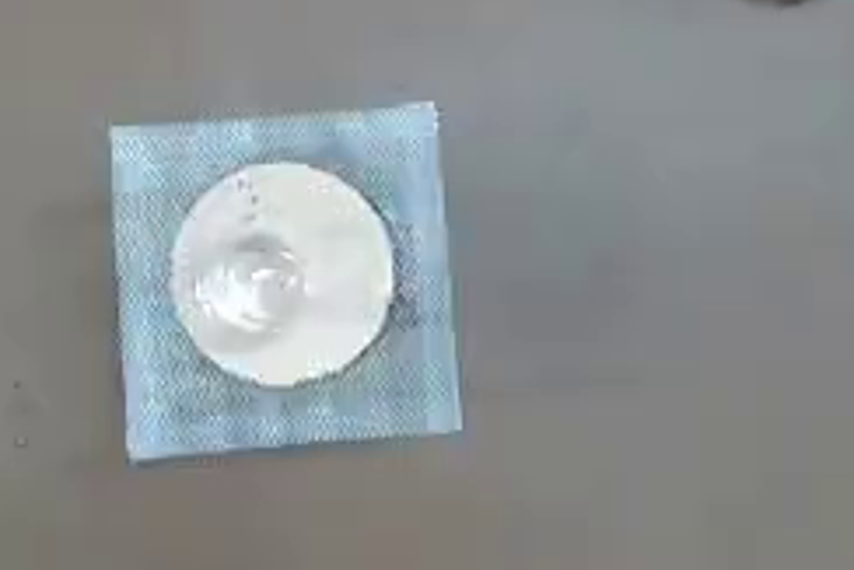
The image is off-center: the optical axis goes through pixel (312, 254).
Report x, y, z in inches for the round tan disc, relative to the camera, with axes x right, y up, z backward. (-0.5, -0.1, -19.9)
